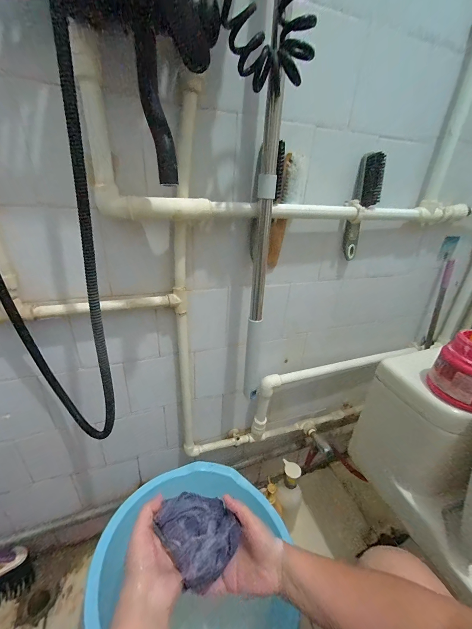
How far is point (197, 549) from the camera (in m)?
0.345
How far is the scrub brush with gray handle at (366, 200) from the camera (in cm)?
56.5
